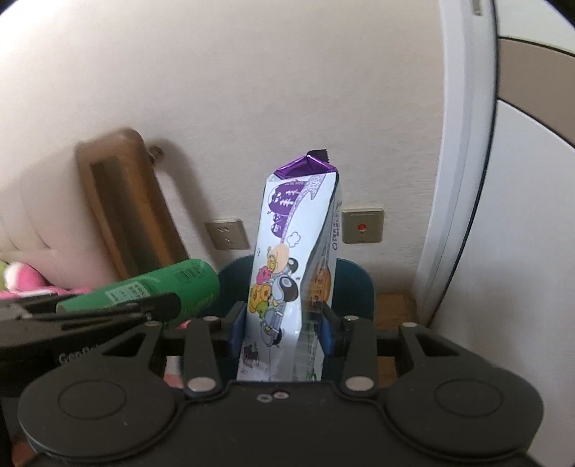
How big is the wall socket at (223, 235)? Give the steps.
True size ≈ 8.6 cm
Edge pixels: (209, 237), (246, 233)
Apparent size = √((246 − 209)² + (237 − 233)²) = 37 px
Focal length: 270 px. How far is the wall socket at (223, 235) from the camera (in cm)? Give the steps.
Depth = focal length × true size ÷ apparent size = 270 × 8.6 ÷ 37 = 62.8 cm
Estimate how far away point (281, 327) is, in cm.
11.7
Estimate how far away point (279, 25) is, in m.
0.30
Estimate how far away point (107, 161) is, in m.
0.39
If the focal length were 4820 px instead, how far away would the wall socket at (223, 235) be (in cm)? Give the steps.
Depth = focal length × true size ÷ apparent size = 4820 × 8.6 ÷ 37 = 1120.3 cm
